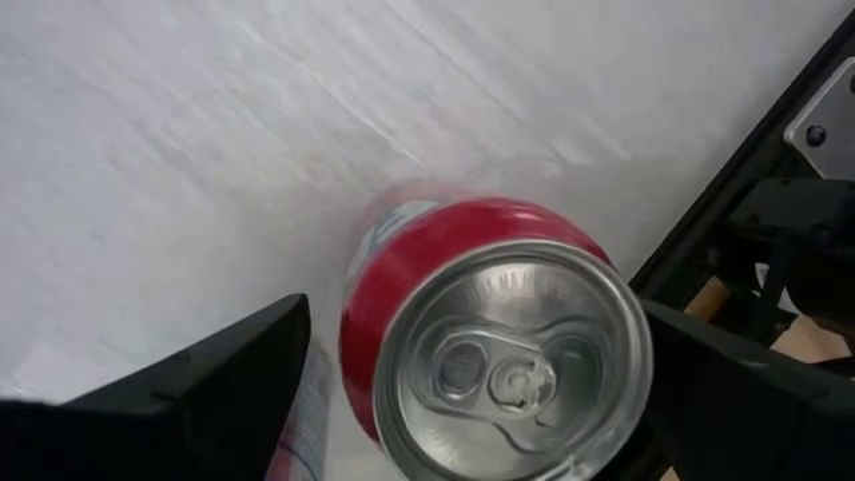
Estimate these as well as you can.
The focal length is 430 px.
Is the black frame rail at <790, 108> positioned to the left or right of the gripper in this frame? Right
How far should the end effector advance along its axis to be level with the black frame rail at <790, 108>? 12.7 cm
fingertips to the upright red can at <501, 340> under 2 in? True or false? True
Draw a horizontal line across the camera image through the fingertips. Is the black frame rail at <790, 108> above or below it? Above
